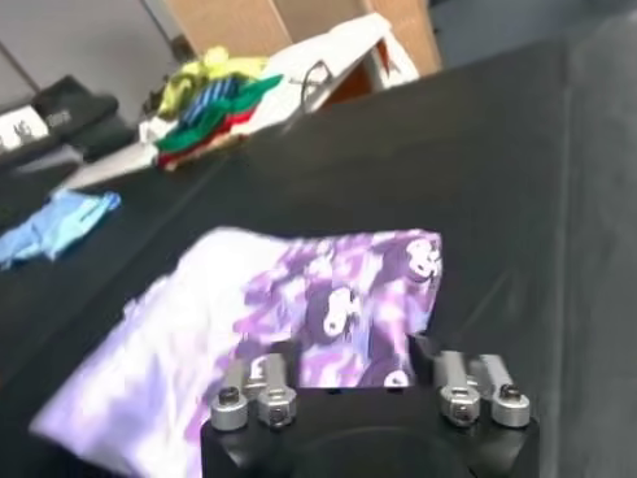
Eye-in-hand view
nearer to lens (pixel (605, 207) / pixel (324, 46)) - pixel (605, 207)
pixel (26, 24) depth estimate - 131 in
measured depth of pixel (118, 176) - 43 in
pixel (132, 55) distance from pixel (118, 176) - 133 in
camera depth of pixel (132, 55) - 154 in
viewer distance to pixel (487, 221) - 12 in
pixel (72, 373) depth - 17 in
